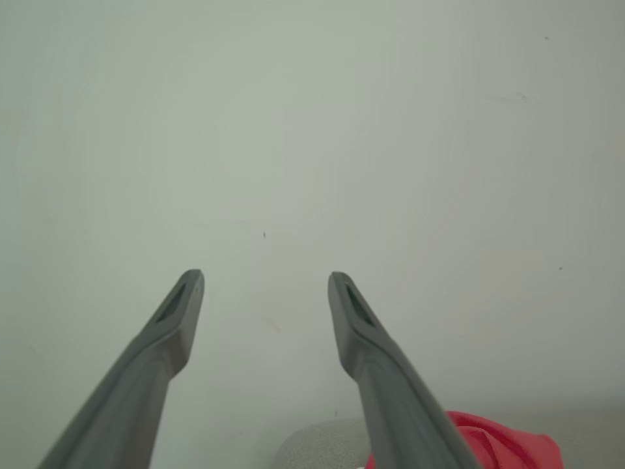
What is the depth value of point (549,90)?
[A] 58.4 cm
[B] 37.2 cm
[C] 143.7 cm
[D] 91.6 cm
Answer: [A]
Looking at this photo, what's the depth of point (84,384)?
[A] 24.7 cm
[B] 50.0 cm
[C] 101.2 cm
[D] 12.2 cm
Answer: [B]
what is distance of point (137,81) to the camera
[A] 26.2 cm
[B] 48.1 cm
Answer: [B]
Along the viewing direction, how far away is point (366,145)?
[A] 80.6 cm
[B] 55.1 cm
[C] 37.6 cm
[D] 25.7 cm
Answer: [B]
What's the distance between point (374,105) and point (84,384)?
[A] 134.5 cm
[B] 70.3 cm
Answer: [B]
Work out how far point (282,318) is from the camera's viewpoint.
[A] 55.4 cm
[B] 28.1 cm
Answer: [A]
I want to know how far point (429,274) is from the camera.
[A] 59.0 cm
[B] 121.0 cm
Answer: [A]
